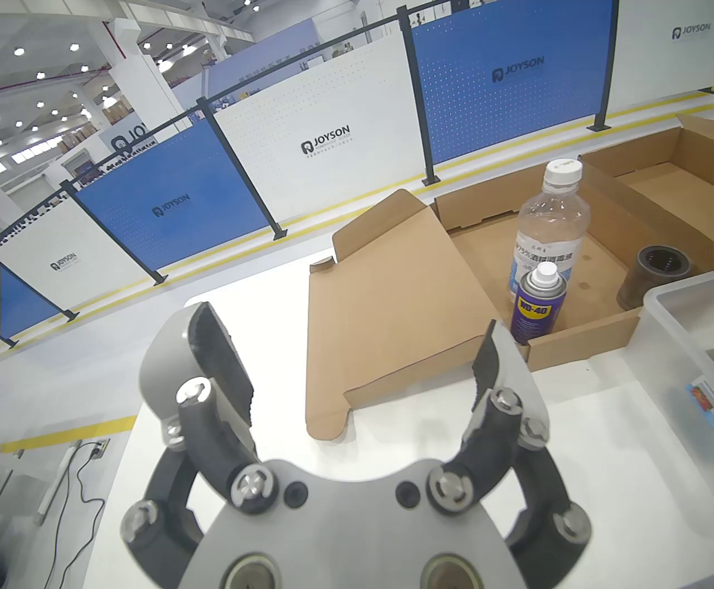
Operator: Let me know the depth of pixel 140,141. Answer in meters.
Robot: The estimated depth of pixel 140,141 from the camera is 2.11 metres.
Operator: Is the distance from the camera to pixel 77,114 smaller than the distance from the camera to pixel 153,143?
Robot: no
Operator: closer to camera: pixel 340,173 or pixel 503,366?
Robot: Of pixel 340,173 and pixel 503,366, the camera is closer to pixel 503,366.
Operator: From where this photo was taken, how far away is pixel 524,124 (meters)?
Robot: The estimated depth of pixel 524,124 from the camera is 2.10 metres.
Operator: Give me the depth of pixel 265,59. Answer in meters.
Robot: In this image, the depth of pixel 265,59 is roughly 2.27 metres.
